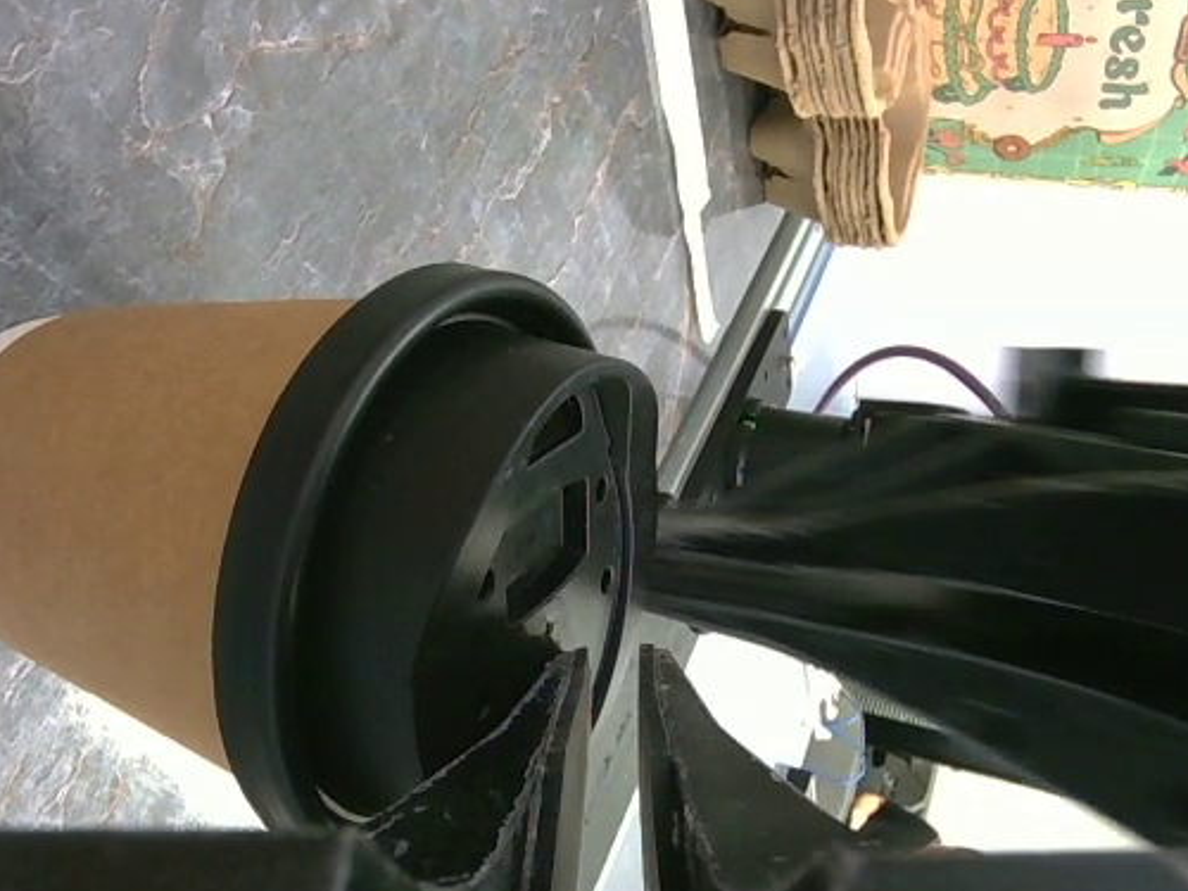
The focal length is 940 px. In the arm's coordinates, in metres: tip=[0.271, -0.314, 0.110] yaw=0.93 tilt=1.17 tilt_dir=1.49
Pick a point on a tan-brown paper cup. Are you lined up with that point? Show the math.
Tan-brown paper cup: at (84, 445)
Spot straight below the gripper: (583, 660)
Error right in the picture ~ -0.041 m
Error up in the picture ~ 0.040 m
Picture right, in the arm's axes = (cos(yaw), sin(yaw)) = (cos(0.93), sin(0.93)) = (0.598, 0.802)
Picture up, in the arm's axes = (-sin(yaw), cos(yaw)) = (-0.802, 0.598)
Move = error right * picture right + error up * picture up = -0.041 * (0.598, 0.802) + 0.040 * (-0.802, 0.598) = (-0.057, -0.009) m
Goal = tip + move = (0.271, -0.314) + (-0.057, -0.009) = (0.214, -0.323) m
Distance to move = sqrt((-0.057)**2 + (-0.009)**2) = 0.058 m
Lined up (within 0.02 m)? 0.058 >= 0.02, so no
